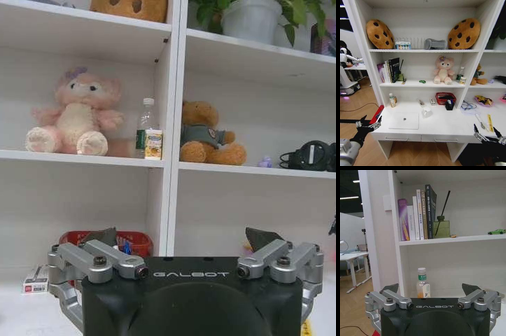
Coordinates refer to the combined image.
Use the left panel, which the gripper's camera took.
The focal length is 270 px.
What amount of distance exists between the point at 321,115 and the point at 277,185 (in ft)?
1.13

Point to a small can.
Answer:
(154, 144)

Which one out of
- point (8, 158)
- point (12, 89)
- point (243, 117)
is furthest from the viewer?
point (243, 117)

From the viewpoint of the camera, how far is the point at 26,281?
677 mm

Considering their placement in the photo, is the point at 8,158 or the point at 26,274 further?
the point at 26,274

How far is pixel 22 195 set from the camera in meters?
0.83

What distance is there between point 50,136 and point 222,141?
510 millimetres

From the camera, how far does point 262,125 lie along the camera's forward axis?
102.1 cm

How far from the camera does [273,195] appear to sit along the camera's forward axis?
3.369 ft

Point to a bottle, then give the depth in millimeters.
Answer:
(147, 124), 775 millimeters

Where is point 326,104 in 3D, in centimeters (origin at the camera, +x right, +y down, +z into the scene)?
(63.0, -25.5, 108.1)

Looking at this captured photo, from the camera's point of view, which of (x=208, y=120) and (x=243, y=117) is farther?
(x=243, y=117)

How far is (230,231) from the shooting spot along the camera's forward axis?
0.99 metres

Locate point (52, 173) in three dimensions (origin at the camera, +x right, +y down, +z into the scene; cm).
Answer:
(-36.0, 1.9, 85.2)

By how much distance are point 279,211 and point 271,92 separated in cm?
45.3

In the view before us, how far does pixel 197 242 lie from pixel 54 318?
1.733ft

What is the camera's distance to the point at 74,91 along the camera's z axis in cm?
76.2

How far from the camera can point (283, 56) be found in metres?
0.79

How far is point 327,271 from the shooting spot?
953 millimetres
